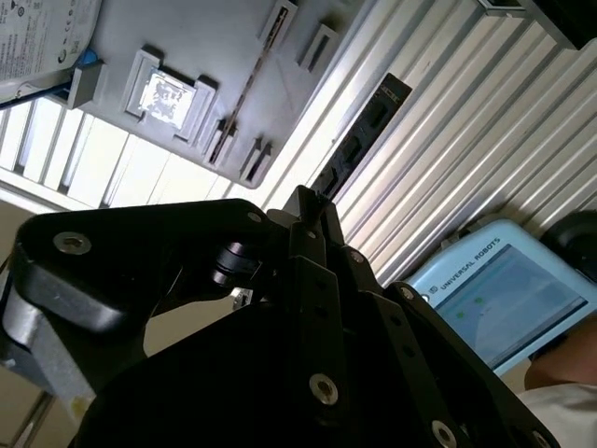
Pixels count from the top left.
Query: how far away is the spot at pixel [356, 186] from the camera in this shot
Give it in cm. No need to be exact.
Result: 37 cm.
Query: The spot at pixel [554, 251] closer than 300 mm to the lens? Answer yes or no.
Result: No.
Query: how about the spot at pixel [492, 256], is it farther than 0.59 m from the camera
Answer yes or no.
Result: No.
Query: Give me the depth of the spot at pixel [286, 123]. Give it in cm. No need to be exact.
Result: 33 cm.
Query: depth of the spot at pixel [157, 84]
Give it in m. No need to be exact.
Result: 0.29 m.
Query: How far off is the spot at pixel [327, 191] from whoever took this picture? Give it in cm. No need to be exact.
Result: 15 cm.
